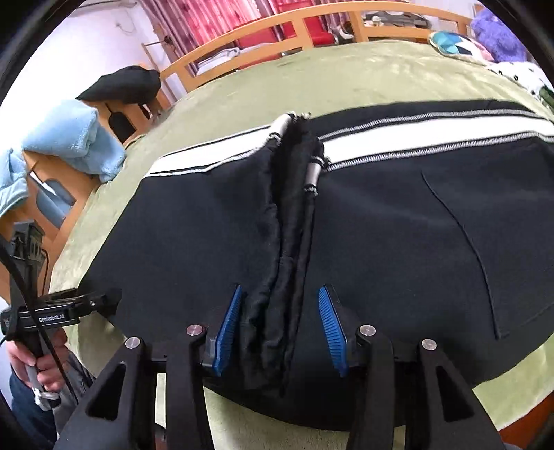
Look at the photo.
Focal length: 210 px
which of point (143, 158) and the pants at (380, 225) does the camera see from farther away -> That's point (143, 158).
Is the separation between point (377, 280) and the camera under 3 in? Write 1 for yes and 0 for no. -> 0
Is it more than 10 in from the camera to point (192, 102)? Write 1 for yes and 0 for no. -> 1
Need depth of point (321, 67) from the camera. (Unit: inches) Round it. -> About 19 in from the camera.
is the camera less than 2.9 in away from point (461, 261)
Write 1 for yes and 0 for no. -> 0
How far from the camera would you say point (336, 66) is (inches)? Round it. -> Around 18 in.
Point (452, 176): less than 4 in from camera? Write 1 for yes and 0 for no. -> 0
